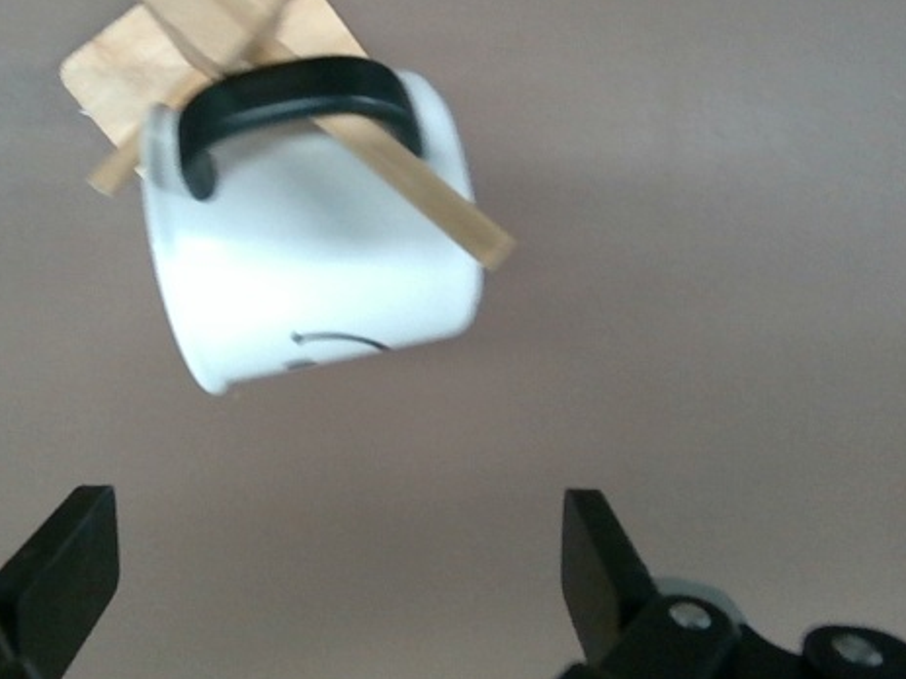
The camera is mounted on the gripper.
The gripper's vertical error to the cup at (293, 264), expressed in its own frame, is 5.1 centimeters up.
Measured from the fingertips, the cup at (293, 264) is 8.1 centimeters away.
